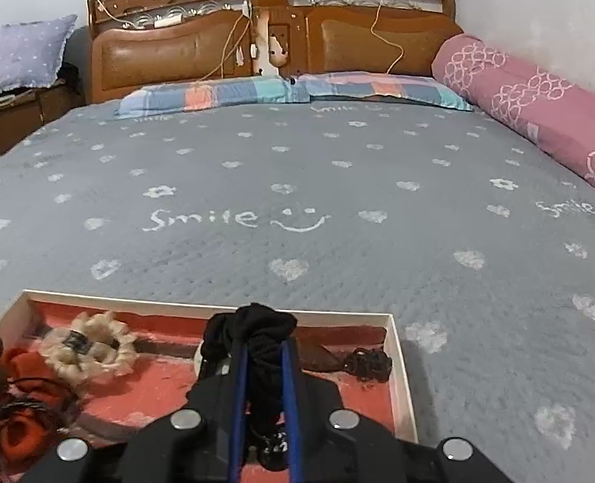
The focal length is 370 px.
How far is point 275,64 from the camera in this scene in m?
1.49

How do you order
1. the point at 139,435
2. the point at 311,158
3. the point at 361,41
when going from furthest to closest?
the point at 361,41, the point at 311,158, the point at 139,435

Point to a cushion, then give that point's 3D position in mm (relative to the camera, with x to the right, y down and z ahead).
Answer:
(12,61), at (-1278, -855, 1177)

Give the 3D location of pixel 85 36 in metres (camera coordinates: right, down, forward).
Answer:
(-1.027, -1.038, 1.419)

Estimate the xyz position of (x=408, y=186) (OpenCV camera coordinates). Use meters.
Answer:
(0.178, -0.087, 0.572)

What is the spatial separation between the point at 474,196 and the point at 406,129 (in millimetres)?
419

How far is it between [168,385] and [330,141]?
2.178 feet

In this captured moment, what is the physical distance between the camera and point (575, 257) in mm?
382

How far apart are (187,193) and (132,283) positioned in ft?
0.77

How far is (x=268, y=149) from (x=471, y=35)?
1.26 meters

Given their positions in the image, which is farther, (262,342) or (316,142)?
(316,142)

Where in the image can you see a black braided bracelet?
[252, 331]

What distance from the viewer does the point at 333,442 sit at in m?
0.07

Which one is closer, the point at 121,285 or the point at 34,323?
the point at 34,323

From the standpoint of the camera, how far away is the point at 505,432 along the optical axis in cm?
20.4

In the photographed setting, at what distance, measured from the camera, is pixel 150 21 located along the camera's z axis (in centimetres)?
143.8

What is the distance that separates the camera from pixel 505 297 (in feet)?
1.08

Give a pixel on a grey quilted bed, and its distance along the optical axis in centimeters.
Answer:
(292, 193), 54.5 centimeters

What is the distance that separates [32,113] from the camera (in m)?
1.26

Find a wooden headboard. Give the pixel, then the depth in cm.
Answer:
(262, 30), 144.0 cm

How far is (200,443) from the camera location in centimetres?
7.0
